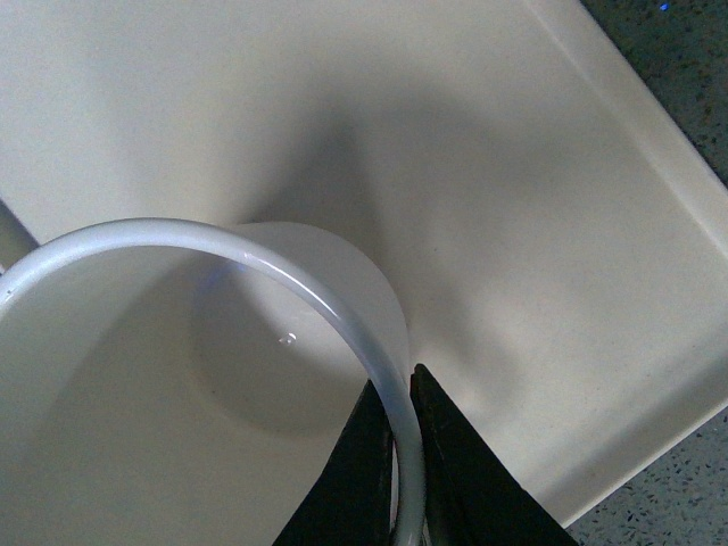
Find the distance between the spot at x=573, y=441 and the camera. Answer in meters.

Close to 0.169 m.

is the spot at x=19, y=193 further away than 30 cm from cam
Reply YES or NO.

NO.

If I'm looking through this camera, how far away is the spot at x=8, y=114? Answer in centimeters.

It's roughly 16.5 cm from the lens.

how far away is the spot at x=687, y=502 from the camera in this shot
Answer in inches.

Around 6.7 in.

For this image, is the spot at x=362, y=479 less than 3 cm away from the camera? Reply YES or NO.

NO.

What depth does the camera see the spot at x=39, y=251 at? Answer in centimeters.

Roughly 7.6 cm.

